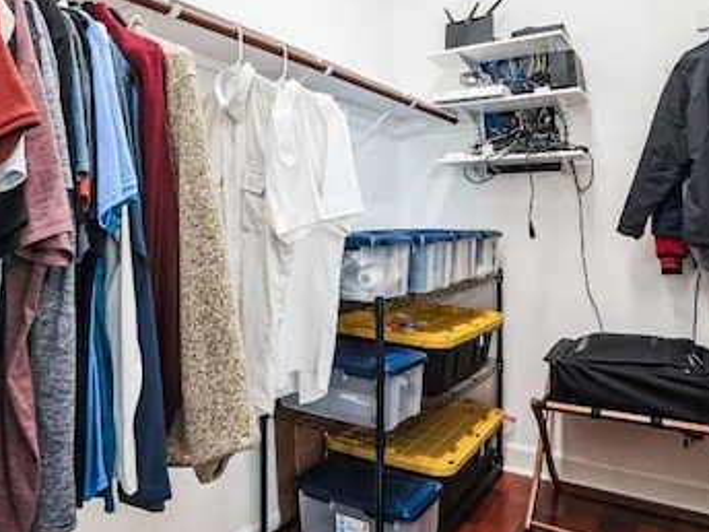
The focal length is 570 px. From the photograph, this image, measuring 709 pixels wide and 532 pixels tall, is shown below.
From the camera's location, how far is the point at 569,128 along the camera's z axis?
2.54m

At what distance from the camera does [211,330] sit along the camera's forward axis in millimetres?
918

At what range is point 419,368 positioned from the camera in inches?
74.2

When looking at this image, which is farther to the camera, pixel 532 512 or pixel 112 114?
pixel 532 512

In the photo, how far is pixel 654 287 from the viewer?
2.46 metres

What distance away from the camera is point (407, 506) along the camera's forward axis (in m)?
1.82

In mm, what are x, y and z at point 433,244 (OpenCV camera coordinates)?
(248, -72, 1994)

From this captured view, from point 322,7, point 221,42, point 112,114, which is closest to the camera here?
point 112,114

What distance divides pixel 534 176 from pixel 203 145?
6.45 feet

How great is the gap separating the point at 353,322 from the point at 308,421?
1.18 ft

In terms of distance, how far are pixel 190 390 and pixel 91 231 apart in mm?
302

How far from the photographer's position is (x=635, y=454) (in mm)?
2508

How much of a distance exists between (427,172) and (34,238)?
2.31 m

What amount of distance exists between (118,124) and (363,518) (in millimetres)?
1448

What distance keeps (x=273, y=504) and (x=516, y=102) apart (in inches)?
70.4

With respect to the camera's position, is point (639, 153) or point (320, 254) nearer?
point (320, 254)

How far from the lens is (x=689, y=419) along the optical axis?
194 cm

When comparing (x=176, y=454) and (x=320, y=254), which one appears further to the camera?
(x=320, y=254)

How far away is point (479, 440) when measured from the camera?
2145 mm

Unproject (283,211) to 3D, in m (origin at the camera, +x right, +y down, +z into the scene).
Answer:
(-0.17, -0.13, 1.32)

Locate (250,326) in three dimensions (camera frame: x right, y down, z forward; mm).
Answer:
(-258, 147, 1356)

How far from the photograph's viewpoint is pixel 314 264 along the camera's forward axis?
1.50 meters

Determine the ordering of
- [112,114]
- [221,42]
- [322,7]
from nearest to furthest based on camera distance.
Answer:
[112,114]
[221,42]
[322,7]
